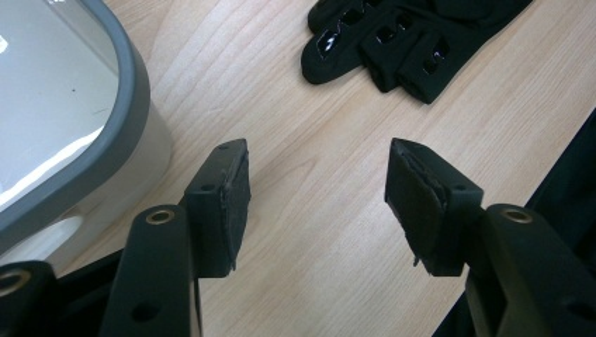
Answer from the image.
<question>Estimate how far from the lens the grey bin located at x=106, y=127 is. [centimeters]</question>
<answer>8.6 cm.</answer>
<question>The grey bin located at x=106, y=127 and pixel x=302, y=173: distance in centimeters?</question>
<answer>11.5 cm.</answer>
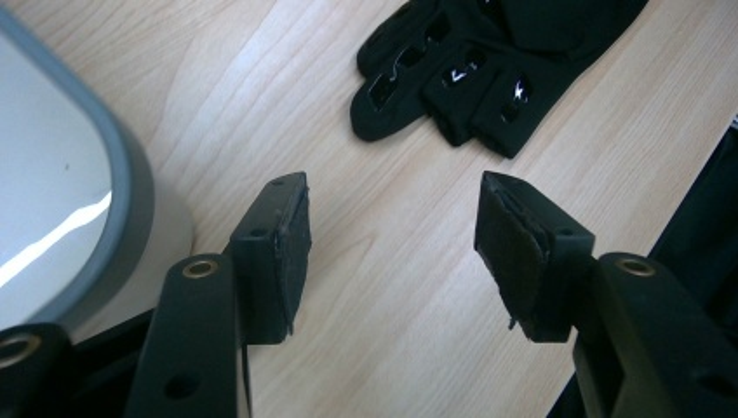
<question>Estimate how far from the lens the grey tub located at x=120, y=201 is. [centimeters]</question>
<answer>8.8 cm.</answer>
<question>The grey tub located at x=120, y=201 and pixel x=261, y=53: distance in centimeters?</question>
<answer>13.2 cm.</answer>
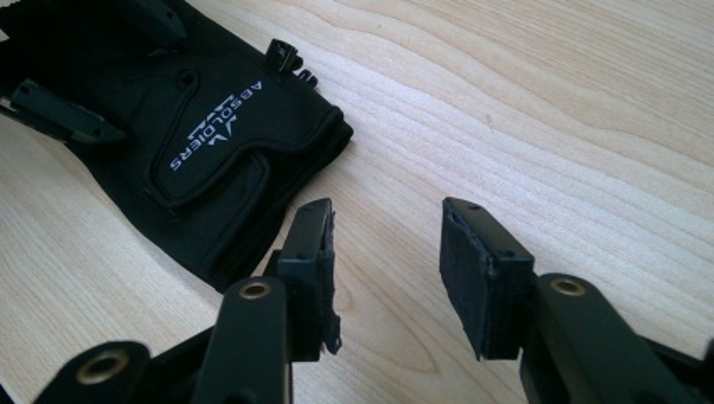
<question>Estimate how far from the lens the glove located at x=211, y=143 is. [centimeters]</question>
<answer>14.6 cm.</answer>
<question>Pixel x=140, y=209 and pixel x=628, y=116: distance in centimeters?</question>
<answer>21.2 cm.</answer>
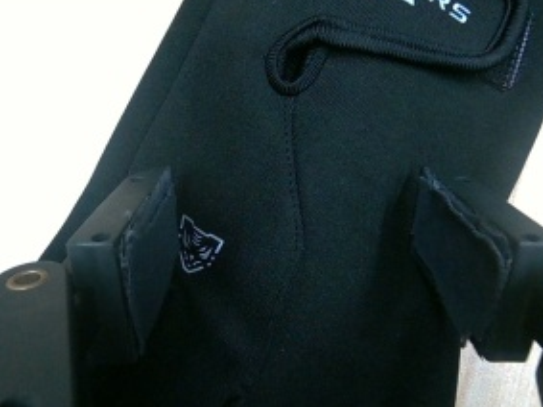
<question>Estimate how far from the lens the glove located at x=321, y=119 is. [centimeters]</question>
<answer>9.8 cm.</answer>
<question>Pixel x=430, y=311 and the glove located at x=321, y=119: distance in centimeters?</question>
<answer>5.1 cm.</answer>
